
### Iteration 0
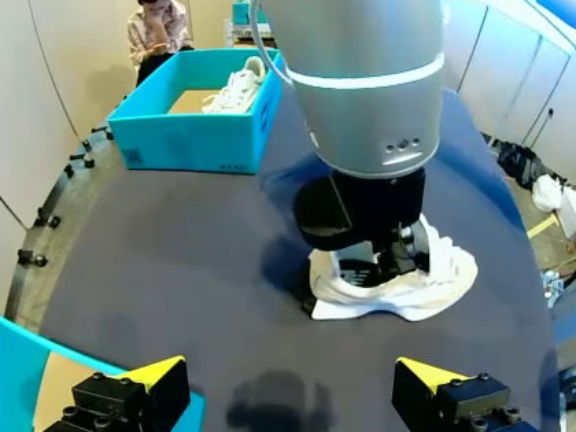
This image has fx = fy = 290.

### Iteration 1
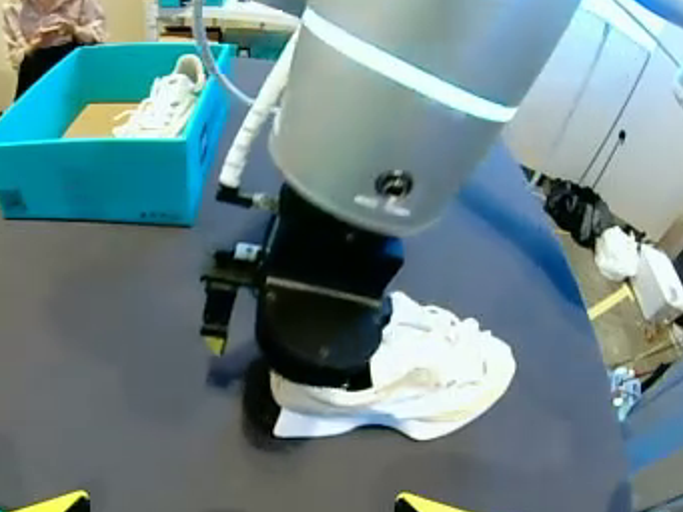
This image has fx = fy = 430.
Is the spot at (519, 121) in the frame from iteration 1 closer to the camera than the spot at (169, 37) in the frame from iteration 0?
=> no
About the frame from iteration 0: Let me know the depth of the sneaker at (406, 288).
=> about 34.5 cm
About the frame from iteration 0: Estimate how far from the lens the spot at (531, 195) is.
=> about 178.9 cm
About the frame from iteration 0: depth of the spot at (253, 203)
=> about 52.5 cm
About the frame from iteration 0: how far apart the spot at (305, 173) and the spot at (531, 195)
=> about 232.9 cm
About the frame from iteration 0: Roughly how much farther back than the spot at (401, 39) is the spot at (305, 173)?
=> about 46.9 cm
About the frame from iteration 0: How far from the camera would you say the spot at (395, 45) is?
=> about 11.3 cm
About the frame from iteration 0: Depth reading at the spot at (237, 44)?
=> about 175.2 cm
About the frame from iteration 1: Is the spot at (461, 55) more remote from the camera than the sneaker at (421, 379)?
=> no
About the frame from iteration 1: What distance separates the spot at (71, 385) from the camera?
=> about 35.6 cm
